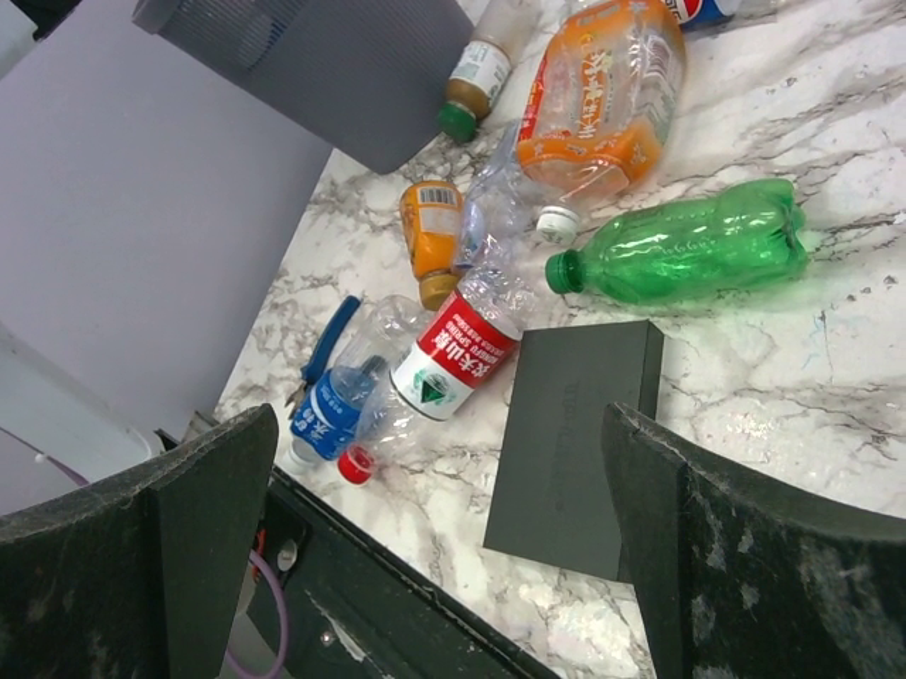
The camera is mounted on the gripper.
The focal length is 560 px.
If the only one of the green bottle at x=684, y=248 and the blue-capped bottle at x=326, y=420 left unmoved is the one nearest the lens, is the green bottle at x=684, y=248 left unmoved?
Yes

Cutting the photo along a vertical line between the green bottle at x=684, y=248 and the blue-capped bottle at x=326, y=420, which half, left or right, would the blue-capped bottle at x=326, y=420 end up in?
Left

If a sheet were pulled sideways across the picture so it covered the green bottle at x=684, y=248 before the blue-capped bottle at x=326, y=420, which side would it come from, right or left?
Right

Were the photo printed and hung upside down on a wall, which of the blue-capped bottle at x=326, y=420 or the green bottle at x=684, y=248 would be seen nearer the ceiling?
The blue-capped bottle

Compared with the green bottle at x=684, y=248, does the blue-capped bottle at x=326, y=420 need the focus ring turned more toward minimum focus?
No

